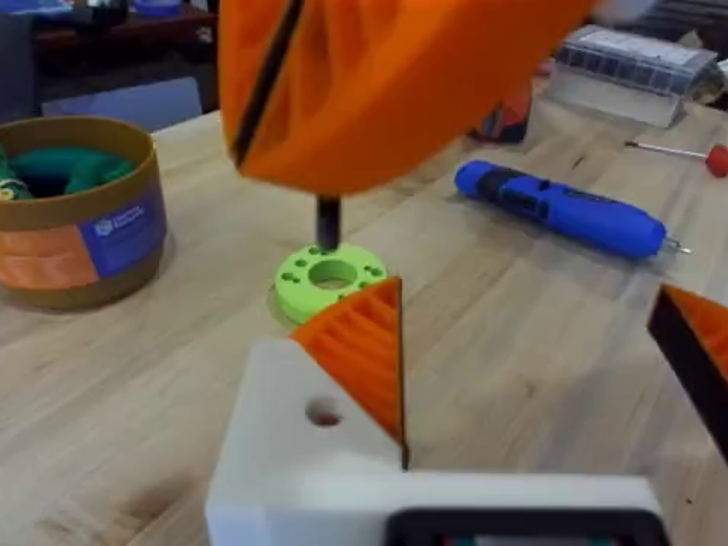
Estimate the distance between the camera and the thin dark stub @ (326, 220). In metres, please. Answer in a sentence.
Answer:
The camera's distance to the thin dark stub @ (326, 220) comes out to 0.107 m.
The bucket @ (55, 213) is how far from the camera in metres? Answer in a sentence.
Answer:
Measured from the camera, the bucket @ (55, 213) is 0.360 m away.
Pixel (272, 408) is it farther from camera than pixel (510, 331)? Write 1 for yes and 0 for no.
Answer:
0
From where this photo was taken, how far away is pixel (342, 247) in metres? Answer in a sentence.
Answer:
Measured from the camera, pixel (342, 247) is 0.459 m away.
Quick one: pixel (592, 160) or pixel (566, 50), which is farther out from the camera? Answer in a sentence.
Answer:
Between pixel (566, 50) and pixel (592, 160), the one lying at greater depth is pixel (566, 50).
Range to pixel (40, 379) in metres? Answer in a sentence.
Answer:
From where the picture was taken, pixel (40, 379) is about 0.366 m away.
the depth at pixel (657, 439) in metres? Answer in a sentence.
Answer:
From the lens, pixel (657, 439) is about 0.339 m away.
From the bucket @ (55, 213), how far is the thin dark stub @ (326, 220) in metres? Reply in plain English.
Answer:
Straight-line distance, the bucket @ (55, 213) to the thin dark stub @ (326, 220): 0.315 m.
